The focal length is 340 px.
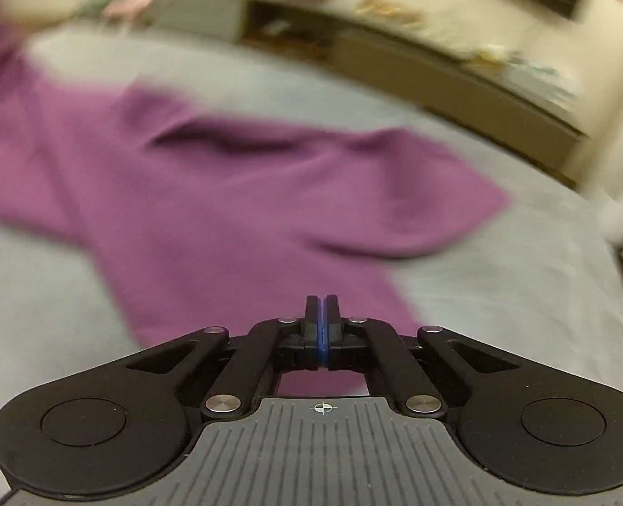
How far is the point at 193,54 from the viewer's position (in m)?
0.50

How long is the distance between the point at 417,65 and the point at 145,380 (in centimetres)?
141.9

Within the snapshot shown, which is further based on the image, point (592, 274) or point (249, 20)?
point (249, 20)

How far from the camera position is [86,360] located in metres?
0.16

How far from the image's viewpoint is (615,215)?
1.12 m

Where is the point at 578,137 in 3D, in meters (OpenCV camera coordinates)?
(1.133, -0.478, 1.040)

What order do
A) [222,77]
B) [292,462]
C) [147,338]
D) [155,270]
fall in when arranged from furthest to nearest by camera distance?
1. [222,77]
2. [155,270]
3. [147,338]
4. [292,462]

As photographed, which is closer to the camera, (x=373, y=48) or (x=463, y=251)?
(x=463, y=251)

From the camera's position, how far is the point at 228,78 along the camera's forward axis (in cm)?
44.5

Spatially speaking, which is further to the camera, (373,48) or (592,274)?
(373,48)

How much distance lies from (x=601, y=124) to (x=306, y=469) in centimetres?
206.7

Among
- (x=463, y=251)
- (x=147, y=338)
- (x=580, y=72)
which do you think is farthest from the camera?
(x=580, y=72)

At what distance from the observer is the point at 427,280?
0.839 feet

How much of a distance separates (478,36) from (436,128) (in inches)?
47.84

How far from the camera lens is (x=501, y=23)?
114.7 centimetres

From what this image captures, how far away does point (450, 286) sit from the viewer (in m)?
0.26

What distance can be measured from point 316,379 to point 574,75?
1.87 m

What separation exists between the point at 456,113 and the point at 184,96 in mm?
1205

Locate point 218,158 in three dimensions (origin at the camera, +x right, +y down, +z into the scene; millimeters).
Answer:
(-90, -90, 308)

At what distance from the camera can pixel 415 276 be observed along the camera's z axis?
0.845ft

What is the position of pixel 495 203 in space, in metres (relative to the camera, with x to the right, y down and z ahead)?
(0.218, -0.057, 0.356)

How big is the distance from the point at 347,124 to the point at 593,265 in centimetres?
38.5

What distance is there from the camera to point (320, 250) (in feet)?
0.85
